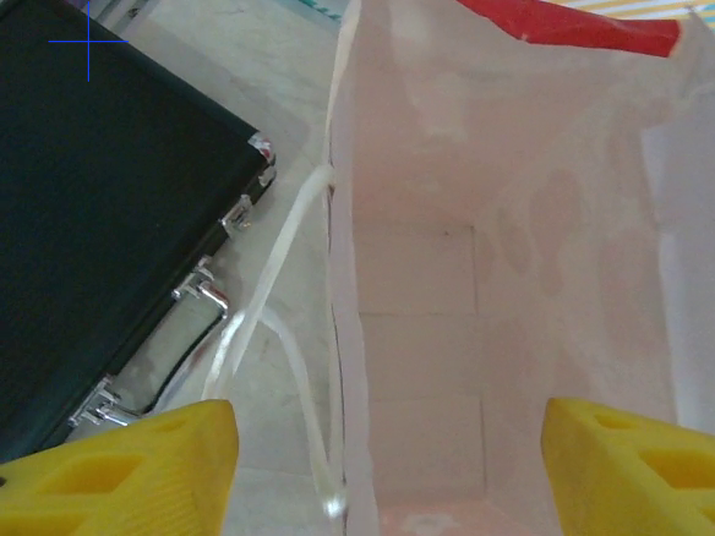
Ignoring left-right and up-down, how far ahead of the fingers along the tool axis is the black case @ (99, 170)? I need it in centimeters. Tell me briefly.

21.7 centimetres ahead.

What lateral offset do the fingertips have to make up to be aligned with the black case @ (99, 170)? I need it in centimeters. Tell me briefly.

Around 17.7 centimetres left.

